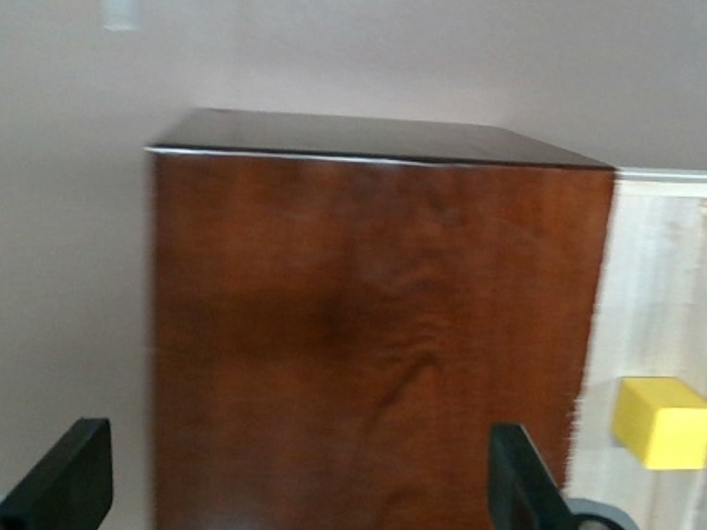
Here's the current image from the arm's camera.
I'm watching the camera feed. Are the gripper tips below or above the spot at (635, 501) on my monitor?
Above.
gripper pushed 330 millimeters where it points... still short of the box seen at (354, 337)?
No.
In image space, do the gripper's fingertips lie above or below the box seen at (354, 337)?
Below.
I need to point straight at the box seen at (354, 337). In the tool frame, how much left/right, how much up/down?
Right 17 millimeters / down 35 millimeters.
